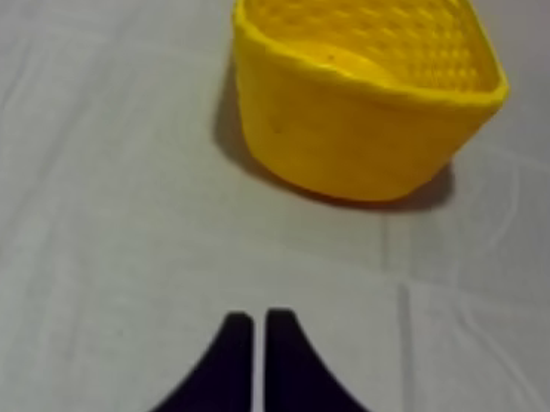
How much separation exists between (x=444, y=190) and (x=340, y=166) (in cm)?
10.9

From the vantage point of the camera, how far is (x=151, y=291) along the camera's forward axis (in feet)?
0.98

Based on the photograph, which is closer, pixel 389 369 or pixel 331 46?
pixel 389 369

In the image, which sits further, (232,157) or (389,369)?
(232,157)

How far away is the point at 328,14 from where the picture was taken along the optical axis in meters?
0.48

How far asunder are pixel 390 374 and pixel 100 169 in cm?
21.1

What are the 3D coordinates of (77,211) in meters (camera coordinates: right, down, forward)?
(-0.114, 0.003, 0.321)

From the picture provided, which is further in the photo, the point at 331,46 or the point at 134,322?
the point at 331,46

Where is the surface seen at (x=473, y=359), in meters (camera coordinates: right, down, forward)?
(0.117, 0.090, 0.318)

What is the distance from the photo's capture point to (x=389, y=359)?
30.6 centimetres

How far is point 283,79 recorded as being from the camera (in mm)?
307

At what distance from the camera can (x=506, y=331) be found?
0.34 m

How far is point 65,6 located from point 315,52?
0.22 meters

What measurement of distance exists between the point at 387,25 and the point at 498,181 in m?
0.17

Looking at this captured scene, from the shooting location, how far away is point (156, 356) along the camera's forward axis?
27.4 centimetres

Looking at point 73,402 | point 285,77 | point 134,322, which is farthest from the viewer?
point 285,77

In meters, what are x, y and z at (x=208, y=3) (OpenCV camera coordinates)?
(-0.063, -0.190, 0.516)

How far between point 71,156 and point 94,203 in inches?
1.70

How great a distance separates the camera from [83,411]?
0.24 metres

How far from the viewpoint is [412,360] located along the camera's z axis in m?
0.31

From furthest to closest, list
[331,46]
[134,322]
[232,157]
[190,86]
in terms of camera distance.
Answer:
[331,46]
[190,86]
[232,157]
[134,322]

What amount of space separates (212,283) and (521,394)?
0.19 meters

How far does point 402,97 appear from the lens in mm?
298
